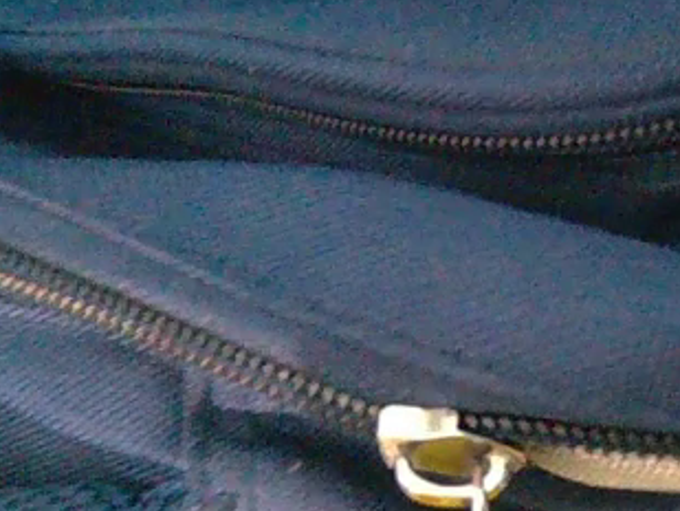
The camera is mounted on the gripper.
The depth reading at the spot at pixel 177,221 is 98mm.
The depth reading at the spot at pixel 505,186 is 118mm.
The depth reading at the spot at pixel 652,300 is 85mm.
